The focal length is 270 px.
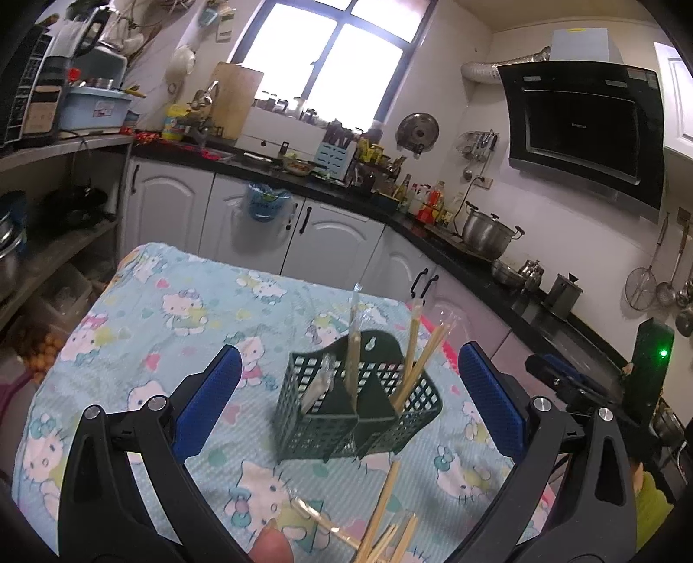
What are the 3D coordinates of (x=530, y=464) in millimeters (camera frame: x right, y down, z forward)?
(46, 47, 42)

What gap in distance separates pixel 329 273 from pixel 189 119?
1.14 m

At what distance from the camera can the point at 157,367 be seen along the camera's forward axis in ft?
0.91

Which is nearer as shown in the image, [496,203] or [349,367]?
[349,367]

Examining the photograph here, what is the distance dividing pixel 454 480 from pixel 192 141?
1.69 m

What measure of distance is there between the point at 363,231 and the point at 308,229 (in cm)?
26.1

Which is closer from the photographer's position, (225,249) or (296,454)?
(296,454)

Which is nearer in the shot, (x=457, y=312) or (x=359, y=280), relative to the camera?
(x=457, y=312)

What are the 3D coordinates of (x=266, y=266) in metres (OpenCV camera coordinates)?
(-0.372, -0.044, 1.206)

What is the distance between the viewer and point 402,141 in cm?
161.2

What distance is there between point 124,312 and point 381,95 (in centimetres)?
188.6

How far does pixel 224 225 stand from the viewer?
105.6cm

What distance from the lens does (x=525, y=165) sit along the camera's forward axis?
1078 mm

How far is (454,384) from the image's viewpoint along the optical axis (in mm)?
503

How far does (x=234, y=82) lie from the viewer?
1145 mm

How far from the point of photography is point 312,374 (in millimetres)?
284

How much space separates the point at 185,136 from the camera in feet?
3.80

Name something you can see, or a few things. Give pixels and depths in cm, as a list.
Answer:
- Hello Kitty tablecloth (164, 312): 37.3 cm
- dark green slotted utensil holder (346, 416): 22.8 cm
